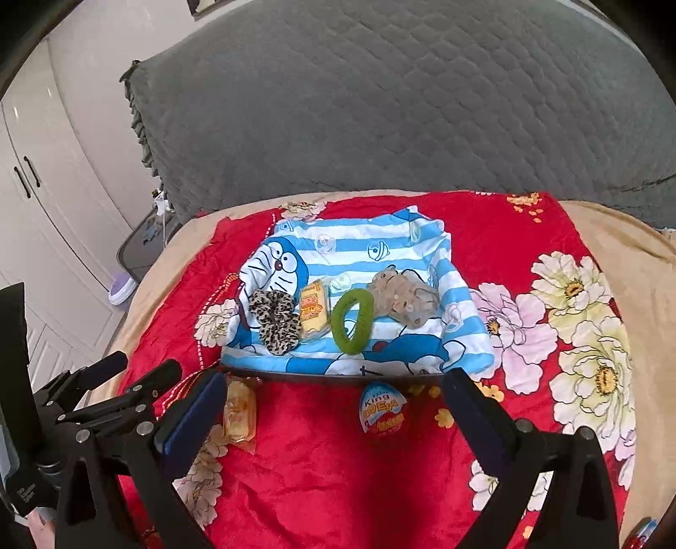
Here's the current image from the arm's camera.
Prompt: Is the yellow snack pack seen at (314, 311) or the blue-striped cartoon cloth seen at (381, 250) the nearer one?
a) the yellow snack pack
b) the blue-striped cartoon cloth
Response: a

Prompt: From the camera, how far is the red floral blanket seen at (322, 479)?
a) 22 cm
b) 214 cm
c) 99 cm
d) 46 cm
Response: a

Prompt: Is the grey quilted cushion seen at (403, 105) farther from the camera than the chocolate egg seen at (382, 409), or is it the other way around?
a) the chocolate egg
b) the grey quilted cushion
Response: b

Prompt: how far past the spot at (466, 488) is the leopard scrunchie seen at (276, 320), depth-wise
a) 18 cm
b) 10 cm
c) 5 cm
Response: a

